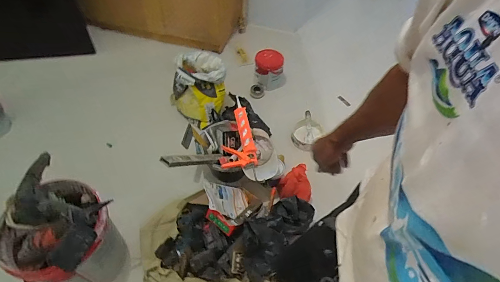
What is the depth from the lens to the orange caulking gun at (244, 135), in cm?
136.9
